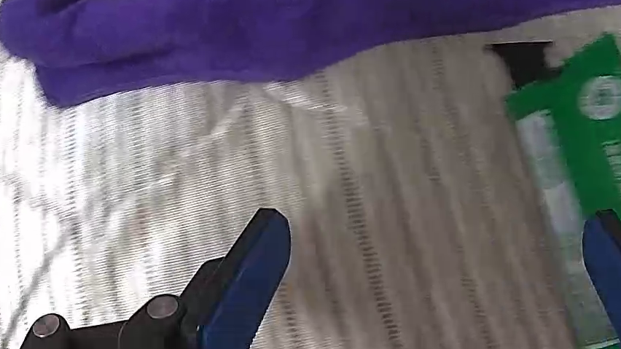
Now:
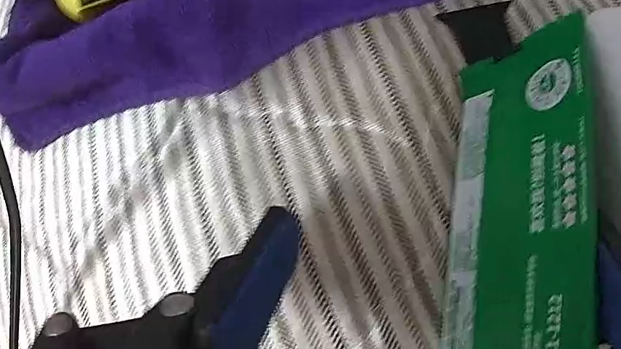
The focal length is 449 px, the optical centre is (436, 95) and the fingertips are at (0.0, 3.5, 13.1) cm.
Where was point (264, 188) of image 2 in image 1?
[326, 182]
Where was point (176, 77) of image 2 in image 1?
[243, 61]
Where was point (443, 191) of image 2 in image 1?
[490, 206]
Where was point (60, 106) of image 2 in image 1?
[104, 68]
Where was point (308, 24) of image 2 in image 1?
[382, 34]
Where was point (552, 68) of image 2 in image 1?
[605, 84]
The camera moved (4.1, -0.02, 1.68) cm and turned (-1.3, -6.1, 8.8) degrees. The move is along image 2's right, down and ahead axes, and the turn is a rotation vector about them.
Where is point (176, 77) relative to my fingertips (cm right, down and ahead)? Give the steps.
In image 1: (243, 61)
Lens distortion: too large to triangulate
Depth by eye: about 14.8 cm
Right of the camera: about -9.8 cm
Down from the camera: about -0.7 cm
From the fingertips = (right, down, depth) - fingertips = (-9.8, -0.7, 14.8) - (0.0, 3.5, 13.1) = (-9.8, -4.2, 1.7) cm
Would closing now pinch that exact spot? no
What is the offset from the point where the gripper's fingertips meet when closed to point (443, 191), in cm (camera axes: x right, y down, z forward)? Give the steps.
In image 1: (490, 206)
Lens distortion: small
With the camera's turn undone = (490, 206) rotated by (1.3, 6.1, -8.8) degrees = (555, 184)
Disparity in x = 555 - 443 = 112 px
Pixels from centre = 555 - 436 = 119 px
Depth = (focal length * move right - pixels from centre * move ahead) / disparity = (449 * 4.1 - 119 * 1.68) / 112 = (1840.9 - 199.92) / 112 = 1640.98 / 112 = 14.7 cm
Right of the camera = (x - centre x) * depth / focal length = (443 - 436) * 14.7 / 449 = 0.2 cm
Down from the camera = (y - centre y) * depth / focal length = (191 - 95) * 14.7 / 449 = 3.1 cm
From the fingertips = (right, down, depth) - fingertips = (0.2, 3.1, 14.7) - (0.0, 3.5, 13.1) = (0.2, -0.4, 1.6) cm
Would closing now pinch that exact spot? no
